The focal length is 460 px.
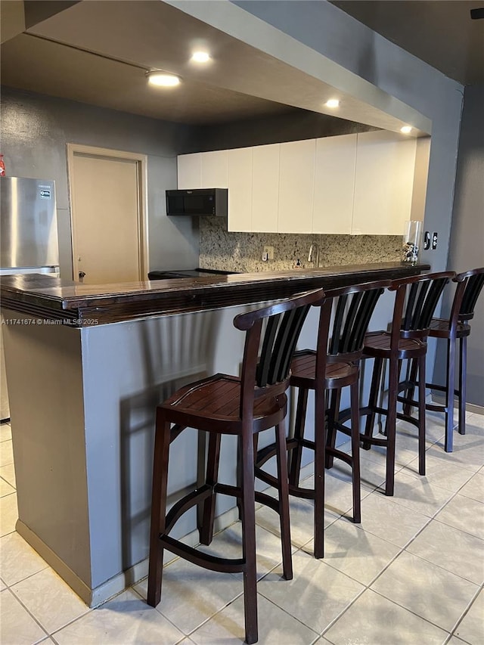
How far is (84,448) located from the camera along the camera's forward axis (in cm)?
162

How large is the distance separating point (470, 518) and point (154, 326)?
187cm

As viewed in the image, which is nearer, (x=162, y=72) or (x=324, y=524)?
(x=324, y=524)

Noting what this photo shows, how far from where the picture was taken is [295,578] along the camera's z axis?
6.14 ft

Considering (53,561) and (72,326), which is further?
(53,561)

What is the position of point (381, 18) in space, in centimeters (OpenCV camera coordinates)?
(69, -151, 229)

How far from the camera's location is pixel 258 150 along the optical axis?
13.4ft

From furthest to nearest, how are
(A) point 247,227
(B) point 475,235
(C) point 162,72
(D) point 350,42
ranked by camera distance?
(A) point 247,227
(B) point 475,235
(C) point 162,72
(D) point 350,42

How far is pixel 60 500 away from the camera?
181cm

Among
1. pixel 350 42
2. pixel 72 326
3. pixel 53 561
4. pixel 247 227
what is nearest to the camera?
pixel 72 326

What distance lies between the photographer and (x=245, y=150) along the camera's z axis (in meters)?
4.18

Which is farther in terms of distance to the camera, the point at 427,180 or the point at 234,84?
the point at 427,180

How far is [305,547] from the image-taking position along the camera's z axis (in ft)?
6.79

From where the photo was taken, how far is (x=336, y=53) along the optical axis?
2186 millimetres

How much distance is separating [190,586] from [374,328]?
195 centimetres

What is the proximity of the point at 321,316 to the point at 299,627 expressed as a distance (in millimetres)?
1121

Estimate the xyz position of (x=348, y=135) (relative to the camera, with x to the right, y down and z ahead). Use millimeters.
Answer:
(797, -1401, 3453)

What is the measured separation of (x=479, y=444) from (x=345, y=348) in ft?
5.59

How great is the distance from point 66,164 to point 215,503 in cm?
314

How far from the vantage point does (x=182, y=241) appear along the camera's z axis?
499 cm

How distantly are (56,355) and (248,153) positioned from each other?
10.1 ft

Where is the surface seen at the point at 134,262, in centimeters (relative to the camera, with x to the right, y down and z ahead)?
(-109, -61, 469)

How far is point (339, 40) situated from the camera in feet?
7.22
